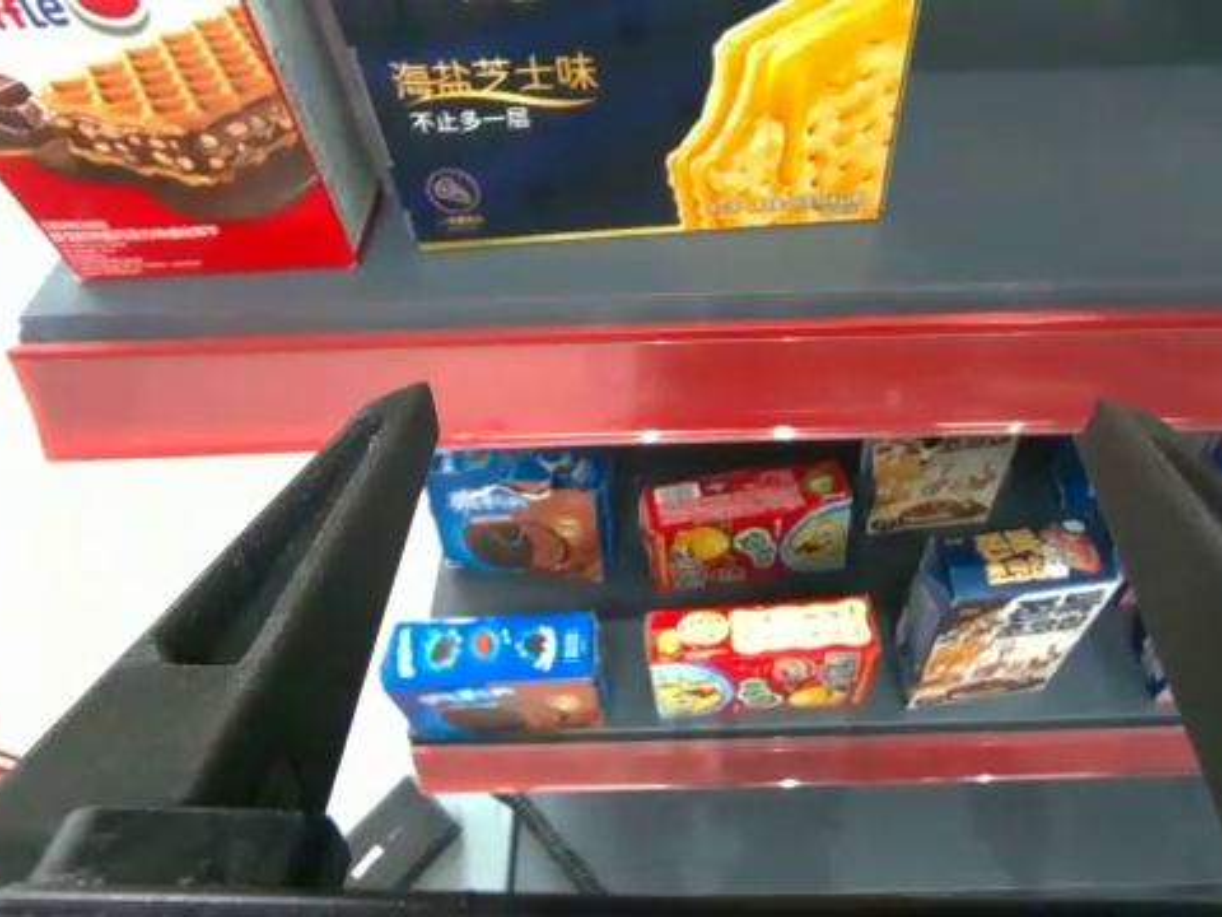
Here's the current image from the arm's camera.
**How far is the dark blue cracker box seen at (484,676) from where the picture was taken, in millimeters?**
502 mm

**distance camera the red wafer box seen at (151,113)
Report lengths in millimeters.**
216 mm

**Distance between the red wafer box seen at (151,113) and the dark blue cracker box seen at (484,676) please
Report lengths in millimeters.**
360 mm

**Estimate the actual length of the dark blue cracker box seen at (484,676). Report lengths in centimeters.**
12.9 cm

